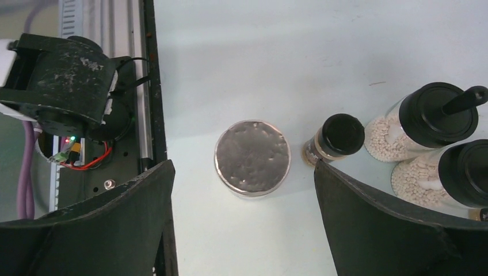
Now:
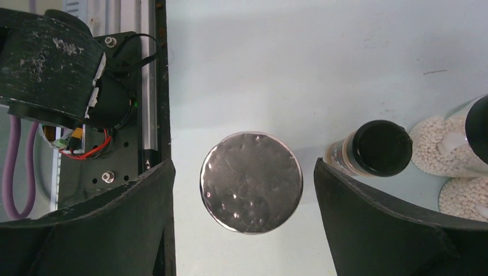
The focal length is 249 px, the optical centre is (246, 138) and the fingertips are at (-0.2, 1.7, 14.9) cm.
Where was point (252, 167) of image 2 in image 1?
[254, 144]
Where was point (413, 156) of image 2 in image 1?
[367, 144]
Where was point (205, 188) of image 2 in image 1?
[219, 163]
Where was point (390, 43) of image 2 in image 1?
[342, 62]
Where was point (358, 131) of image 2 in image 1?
[325, 124]
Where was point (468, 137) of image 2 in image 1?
[403, 126]
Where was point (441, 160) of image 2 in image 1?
[388, 148]
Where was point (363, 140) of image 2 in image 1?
[330, 128]
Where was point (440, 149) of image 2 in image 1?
[387, 140]
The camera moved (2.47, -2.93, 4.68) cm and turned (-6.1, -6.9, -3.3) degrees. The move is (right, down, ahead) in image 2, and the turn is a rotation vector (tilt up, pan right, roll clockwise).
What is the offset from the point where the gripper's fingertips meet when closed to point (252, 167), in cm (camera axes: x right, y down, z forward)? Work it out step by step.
Same point in image 1: (254, 144)
Lens distortion: small
With the camera's turn undone = (254, 144) rotated by (6.1, 6.9, 3.3) degrees = (285, 119)
Shift in y = 119 - 167 = -48 px
Pixels from centre = 119 - 138 = -19 px
Depth = (focal length * move down - pixels from centre * move ahead) / shift = (249 * (-2.93) - (-19) * 4.68) / (-48) = (-729.57 - (-88.92)) / (-48) = -640.65 / (-48) = 13.3 cm
Right of the camera = (x - centre x) * depth / focal length = (252 - 246) * 13.3 / 249 = 0.3 cm
Down from the camera = (y - centre y) * depth / focal length = (167 - 138) * 13.3 / 249 = 1.5 cm
From the fingertips = (right, down, depth) - fingertips = (0.3, 1.5, 13.3) - (-0.2, 1.7, 14.9) = (0.5, -0.2, -1.6) cm
Between the fingers? maybe
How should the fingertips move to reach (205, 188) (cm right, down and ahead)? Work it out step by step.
Same point in image 1: (219, 163)
Lens distortion: small
With the camera's turn undone = (219, 163) rotated by (6.1, 6.9, 3.3) degrees = (249, 136)
Shift in y = 136 - 188 = -52 px
Pixels from centre = 136 - 138 = -2 px
Depth = (focal length * move down - pixels from centre * move ahead) / shift = (249 * (-2.93) - (-2) * 4.68) / (-52) = (-729.57 - (-9.36)) / (-52) = -720.21 / (-52) = 13.9 cm
Right of the camera = (x - centre x) * depth / focal length = (205 - 246) * 13.9 / 249 = -2.3 cm
Down from the camera = (y - centre y) * depth / focal length = (188 - 138) * 13.9 / 249 = 2.8 cm
From the fingertips = (right, down, depth) - fingertips = (-2.3, 2.8, 13.9) - (-0.2, 1.7, 14.9) = (-2.1, 1.1, -1.0) cm
Between the fingers? maybe
